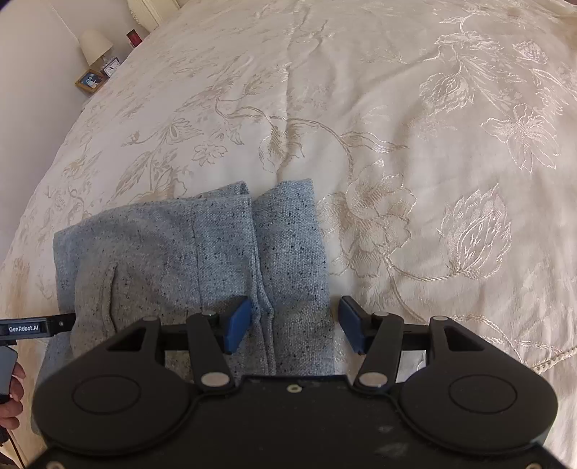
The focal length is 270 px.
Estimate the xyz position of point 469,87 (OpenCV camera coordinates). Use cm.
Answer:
(15.5, -13.6, 17.4)

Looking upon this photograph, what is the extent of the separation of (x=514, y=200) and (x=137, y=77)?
2.714 ft

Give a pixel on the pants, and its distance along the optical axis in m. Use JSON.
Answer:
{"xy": [180, 252], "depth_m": 0.148}

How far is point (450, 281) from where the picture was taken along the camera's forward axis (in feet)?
0.417

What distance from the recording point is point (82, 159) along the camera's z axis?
38.0 cm

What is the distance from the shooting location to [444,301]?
0.124 m

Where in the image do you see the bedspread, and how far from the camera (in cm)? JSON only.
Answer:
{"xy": [414, 144], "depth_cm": 17.0}

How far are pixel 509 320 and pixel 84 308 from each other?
273 mm

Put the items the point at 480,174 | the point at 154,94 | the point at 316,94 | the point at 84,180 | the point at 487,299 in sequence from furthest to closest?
1. the point at 154,94
2. the point at 84,180
3. the point at 316,94
4. the point at 480,174
5. the point at 487,299

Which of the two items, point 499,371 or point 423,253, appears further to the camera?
point 423,253

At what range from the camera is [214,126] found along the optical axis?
245 mm

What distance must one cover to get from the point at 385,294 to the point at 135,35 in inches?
72.85

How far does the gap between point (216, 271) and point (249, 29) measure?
0.515 meters

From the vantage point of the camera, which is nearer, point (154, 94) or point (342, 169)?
point (342, 169)

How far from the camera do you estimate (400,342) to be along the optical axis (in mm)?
74

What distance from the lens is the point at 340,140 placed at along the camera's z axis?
0.624 ft

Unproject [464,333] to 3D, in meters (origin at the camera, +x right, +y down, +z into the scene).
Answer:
(0.056, 0.031, 0.073)

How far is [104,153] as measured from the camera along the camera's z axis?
33.7 cm

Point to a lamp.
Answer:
(95, 44)

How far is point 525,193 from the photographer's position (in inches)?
5.07
